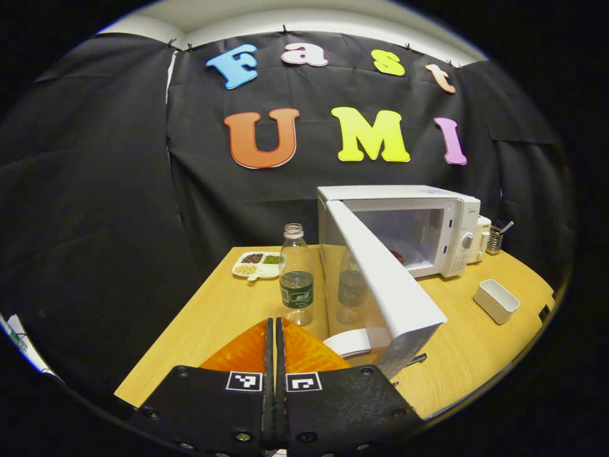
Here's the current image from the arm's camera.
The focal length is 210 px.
Tell me how much more distant pixel <283, 91> is than pixel <401, 253>.
Around 13.4 centimeters, I think.
How far is pixel <255, 240> from pixel <304, 370>?
Close to 74.5 centimeters.
How much further away from here is pixel <374, 175> than pixel <304, 370>?
Pixel <374, 175> is farther by 70.9 centimeters.
What's the camera depth reading for pixel <281, 231>?
Looks like 78.7 centimeters.
Tell me how far into the scene pixel <255, 240> sits, measured from the camera.
It's about 79.3 centimeters away.
